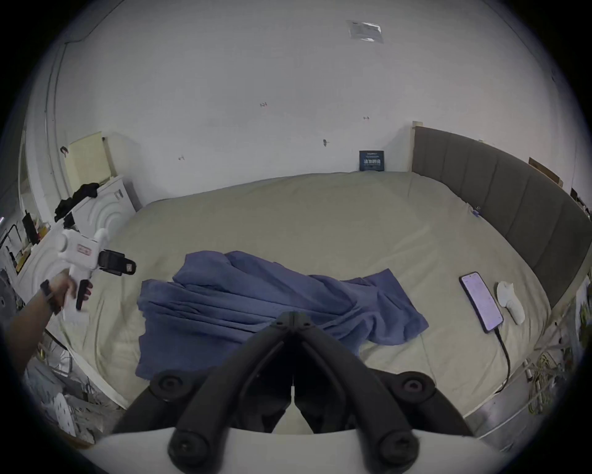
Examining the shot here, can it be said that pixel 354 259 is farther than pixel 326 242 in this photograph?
No

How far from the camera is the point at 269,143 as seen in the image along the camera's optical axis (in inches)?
37.90

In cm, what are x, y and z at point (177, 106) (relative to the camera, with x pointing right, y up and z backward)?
(-78.1, 86.3, -75.6)

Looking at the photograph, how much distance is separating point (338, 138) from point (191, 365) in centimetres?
118.9

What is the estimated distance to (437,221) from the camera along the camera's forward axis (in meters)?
0.460

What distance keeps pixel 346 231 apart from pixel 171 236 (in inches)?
25.99

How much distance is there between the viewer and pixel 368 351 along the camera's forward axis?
0.239 m

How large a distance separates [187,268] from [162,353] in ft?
0.808

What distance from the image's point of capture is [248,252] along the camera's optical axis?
1.546ft

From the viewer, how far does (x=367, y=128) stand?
89.3 cm

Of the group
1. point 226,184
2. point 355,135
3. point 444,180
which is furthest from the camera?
point 226,184

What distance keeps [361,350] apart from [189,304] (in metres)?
0.356

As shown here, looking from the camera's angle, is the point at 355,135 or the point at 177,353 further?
the point at 355,135

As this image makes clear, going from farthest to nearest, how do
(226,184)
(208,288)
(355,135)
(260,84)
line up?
(226,184), (355,135), (260,84), (208,288)

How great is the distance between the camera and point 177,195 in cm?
113.9

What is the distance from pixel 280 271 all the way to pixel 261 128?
3.005ft

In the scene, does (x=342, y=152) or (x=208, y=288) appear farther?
(x=342, y=152)

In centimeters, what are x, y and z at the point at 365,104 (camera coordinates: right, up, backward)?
(41.7, 79.9, -80.2)

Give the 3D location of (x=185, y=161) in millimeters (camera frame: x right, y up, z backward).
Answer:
(-777, 530, -996)

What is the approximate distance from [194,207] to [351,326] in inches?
34.88

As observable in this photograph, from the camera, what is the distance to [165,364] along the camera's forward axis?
0.212 m

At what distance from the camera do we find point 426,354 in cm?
20.4

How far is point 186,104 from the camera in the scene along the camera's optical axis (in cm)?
76.1
